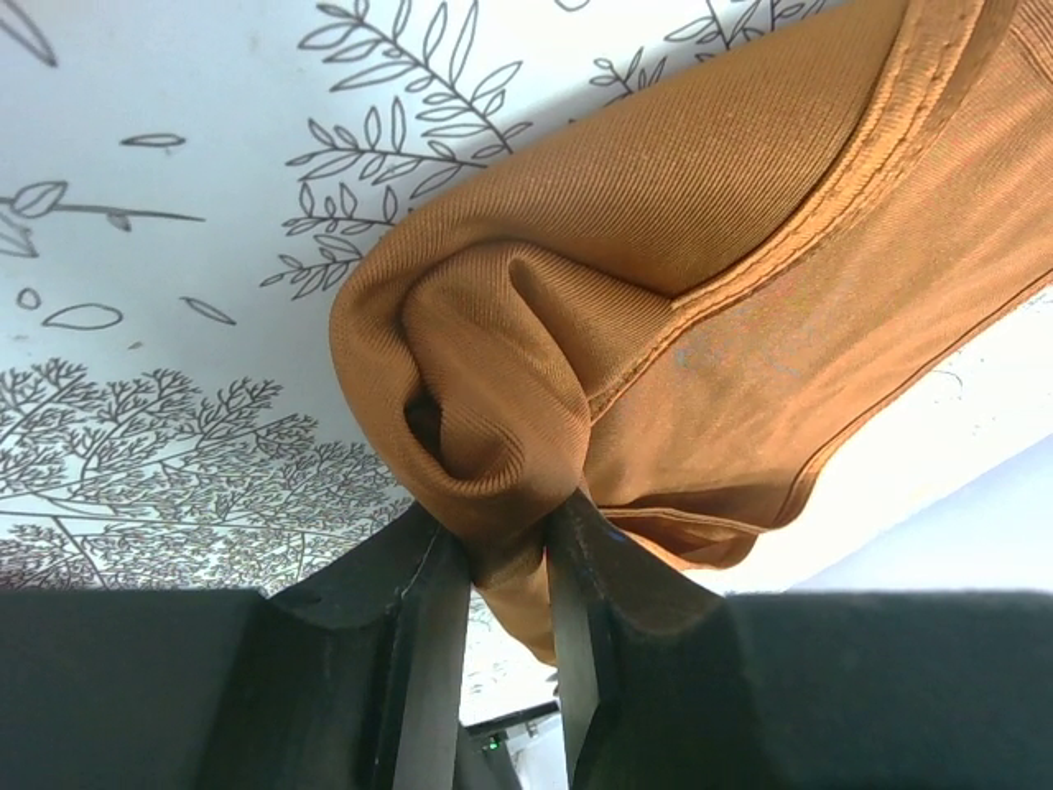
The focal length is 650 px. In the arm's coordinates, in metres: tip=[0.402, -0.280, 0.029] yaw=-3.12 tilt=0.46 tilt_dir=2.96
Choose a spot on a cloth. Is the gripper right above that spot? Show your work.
Cloth: at (660, 311)
Spot straight below the gripper: (488, 443)
Error right in the image ≈ 0.032 m
Error up in the image ≈ 0.041 m
Image right, in the arm's axes = (cos(yaw), sin(yaw)) = (cos(-3.12), sin(-3.12)) = (-1.000, -0.022)
Image up, in the arm's axes = (-sin(yaw), cos(yaw)) = (0.022, -1.000)
Move = error right · image right + error up · image up = 0.032 · (-1.000, -0.022) + 0.041 · (0.022, -1.000) = (-0.031, -0.042) m
New position = tip + move = (0.402, -0.280) + (-0.031, -0.042) = (0.371, -0.322) m
Length of the move = √((-0.031)² + (-0.042)²) = 0.052 m
Lined up (within 0.02 m)? 0.052 ≥ 0.02, so no
